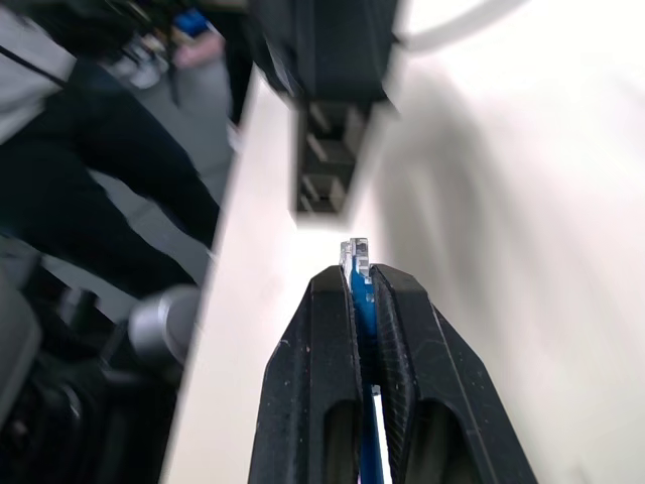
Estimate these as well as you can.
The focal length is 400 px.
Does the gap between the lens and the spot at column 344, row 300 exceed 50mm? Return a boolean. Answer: True
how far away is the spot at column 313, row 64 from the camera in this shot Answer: The depth is 96mm.
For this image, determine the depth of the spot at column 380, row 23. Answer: 98mm, roughly.
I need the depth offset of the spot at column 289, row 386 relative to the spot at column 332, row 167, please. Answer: -64mm.
